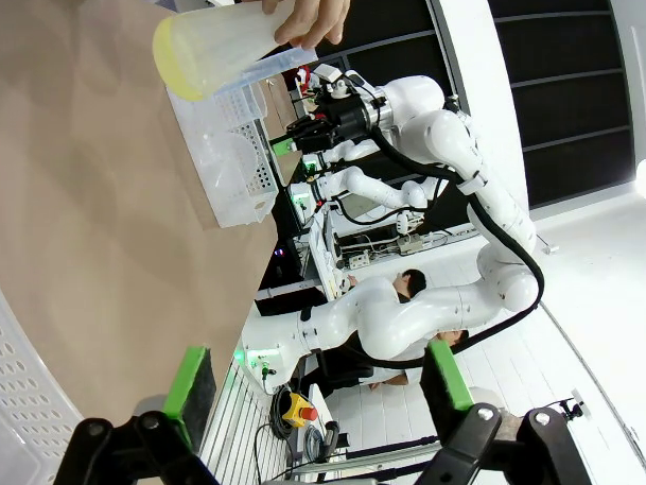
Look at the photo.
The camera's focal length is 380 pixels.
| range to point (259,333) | 89.7 centimetres |
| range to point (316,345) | 88.2 centimetres |
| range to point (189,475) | 7.4 centimetres |
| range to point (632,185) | 403.0 centimetres |
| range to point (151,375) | 35.8 centimetres |
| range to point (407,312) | 82.3 centimetres |
